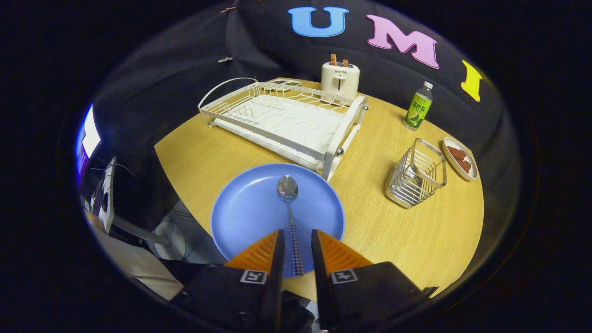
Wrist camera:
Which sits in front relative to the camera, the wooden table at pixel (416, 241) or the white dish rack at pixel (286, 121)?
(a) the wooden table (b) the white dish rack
(a)

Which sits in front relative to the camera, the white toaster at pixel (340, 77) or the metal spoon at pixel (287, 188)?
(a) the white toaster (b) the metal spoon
(b)

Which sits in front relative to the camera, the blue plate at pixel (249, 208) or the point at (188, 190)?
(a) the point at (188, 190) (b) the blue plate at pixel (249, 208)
(b)

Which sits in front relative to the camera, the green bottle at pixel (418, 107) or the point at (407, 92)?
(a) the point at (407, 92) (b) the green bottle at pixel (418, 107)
(b)

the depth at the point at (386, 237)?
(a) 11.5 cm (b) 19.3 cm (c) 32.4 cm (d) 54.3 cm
(b)

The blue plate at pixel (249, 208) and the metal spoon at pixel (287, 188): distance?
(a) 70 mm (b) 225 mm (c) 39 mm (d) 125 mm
(a)

